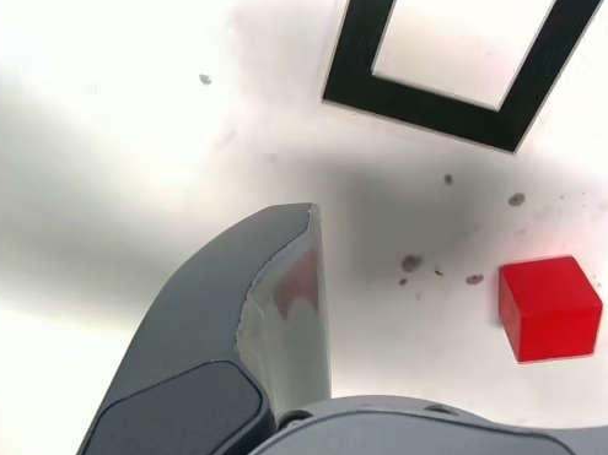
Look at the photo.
what is distance of the surface at 398,214 to the camera
Use inches.
approximately 9.9 inches
Work out how far the surface at 230,44 is from the camera's viewpoint. Use inches.
approximately 8.2 inches
Between the surface at 564,252 and the surface at 230,44, how far is it? Use inches.
approximately 8.0 inches
Please tell me whether the surface at 496,386 or the surface at 564,252 is farther from the camera.
the surface at 496,386
Is the surface at 22,226 less than 7 inches from the camera? Reply YES or NO.
NO
